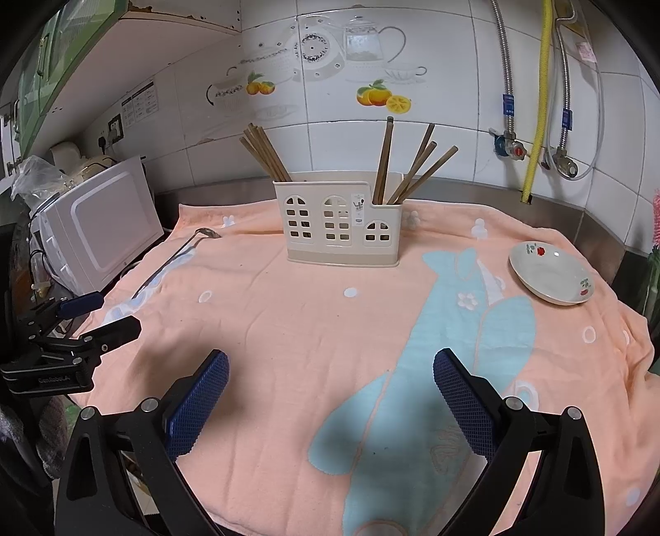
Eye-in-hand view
* **distance camera to point (516, 129):** 32.0 centimetres
* **depth offset point (307, 289) relative to point (302, 441):** 17.5 centimetres
* **farther object (point (125, 340) | point (486, 99)):** point (486, 99)
* **point (339, 271) or point (377, 411) in front:** point (377, 411)
